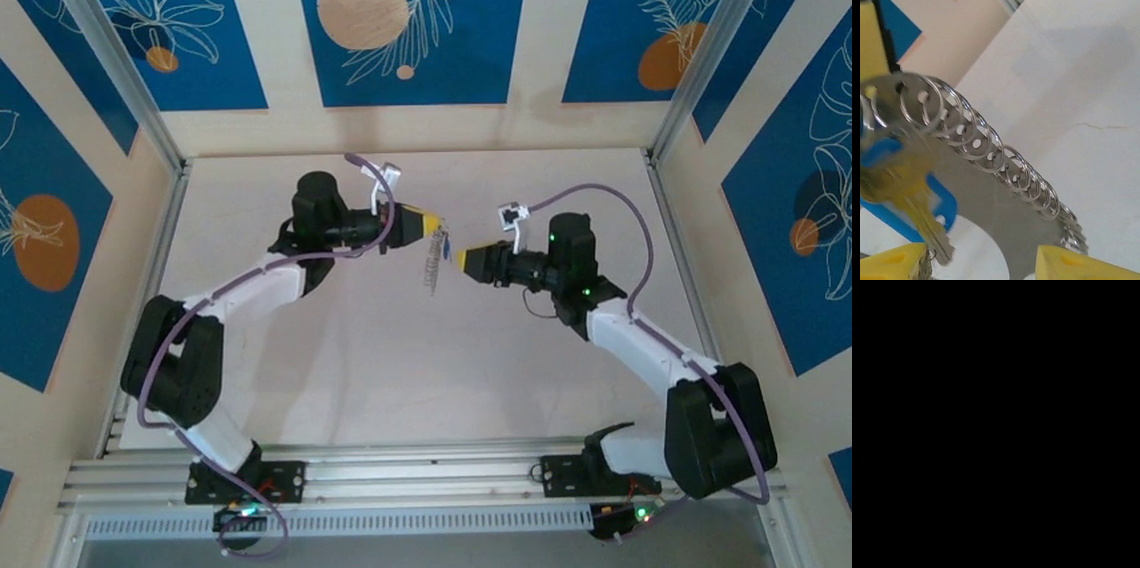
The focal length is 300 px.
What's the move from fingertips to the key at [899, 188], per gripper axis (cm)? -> Shift 3.0 centimetres to the left, 1.0 centimetres up and 2.3 centimetres forward.
